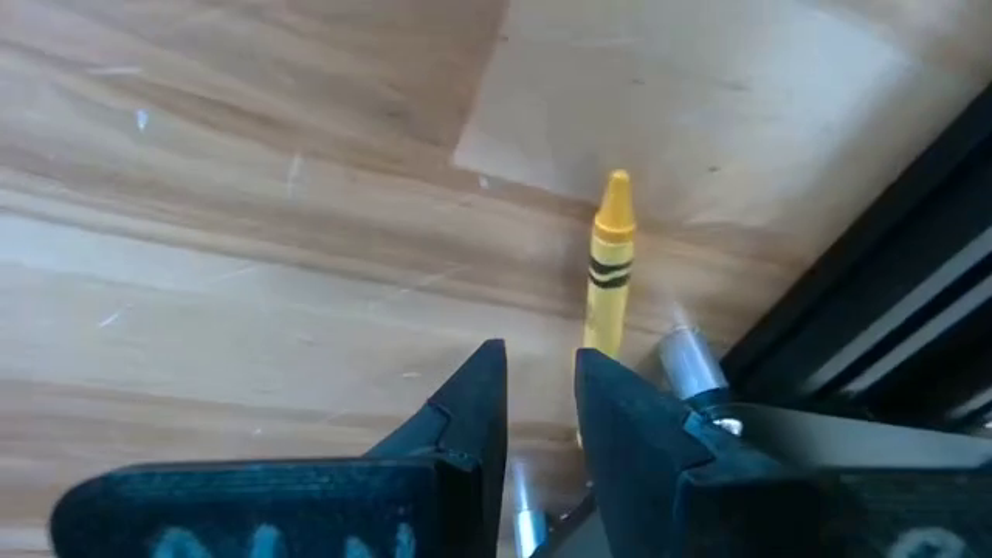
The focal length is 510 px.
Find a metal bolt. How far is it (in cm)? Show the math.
Location: (687, 368)
Endpoints: (663, 367), (707, 344)
Apparent span = sqrt((707 - 663)**2 + (367 - 344)**2) = 50 px
Physical span ~ 1.3 cm
Distance = focal length * physical span / apparent span = 510 * 1.3 / 50 = 13.3 cm
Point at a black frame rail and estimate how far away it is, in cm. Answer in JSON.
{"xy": [868, 310], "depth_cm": 11.3}
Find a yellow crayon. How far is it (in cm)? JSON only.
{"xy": [609, 254], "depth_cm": 10.7}
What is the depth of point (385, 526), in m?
0.036
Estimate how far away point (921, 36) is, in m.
0.087
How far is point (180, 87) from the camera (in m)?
0.077
